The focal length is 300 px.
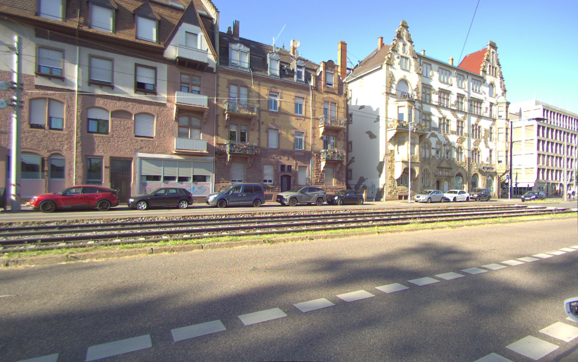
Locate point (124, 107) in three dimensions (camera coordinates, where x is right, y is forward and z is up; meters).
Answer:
(-12.67, 22.56, 5.50)

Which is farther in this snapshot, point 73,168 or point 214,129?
point 214,129

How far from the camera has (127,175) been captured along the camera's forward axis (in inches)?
899

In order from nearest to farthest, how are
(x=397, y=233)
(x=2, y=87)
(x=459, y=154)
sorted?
(x=397, y=233), (x=2, y=87), (x=459, y=154)

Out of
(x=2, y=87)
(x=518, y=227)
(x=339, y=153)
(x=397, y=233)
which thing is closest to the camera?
(x=397, y=233)

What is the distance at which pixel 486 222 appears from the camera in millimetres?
11800

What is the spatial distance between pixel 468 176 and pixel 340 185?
2541 cm

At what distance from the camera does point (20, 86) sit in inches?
671

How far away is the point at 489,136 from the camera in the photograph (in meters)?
48.5

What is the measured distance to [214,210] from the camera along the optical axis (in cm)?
1673

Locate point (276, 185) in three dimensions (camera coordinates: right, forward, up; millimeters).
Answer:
(-1466, 28900, -272)

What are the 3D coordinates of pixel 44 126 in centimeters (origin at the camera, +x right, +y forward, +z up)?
(-1681, 2018, 370)

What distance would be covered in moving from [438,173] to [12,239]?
4400 cm

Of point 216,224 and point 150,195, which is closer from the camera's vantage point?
point 216,224

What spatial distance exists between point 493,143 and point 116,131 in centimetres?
5365

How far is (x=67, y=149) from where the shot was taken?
68.4 feet

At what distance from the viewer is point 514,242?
25.5 ft

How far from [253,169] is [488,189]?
41365 mm

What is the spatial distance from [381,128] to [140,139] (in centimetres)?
2649

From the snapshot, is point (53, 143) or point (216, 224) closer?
point (216, 224)

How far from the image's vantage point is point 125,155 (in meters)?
22.7

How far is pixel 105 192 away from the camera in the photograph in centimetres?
1809

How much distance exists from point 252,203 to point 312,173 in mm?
10038
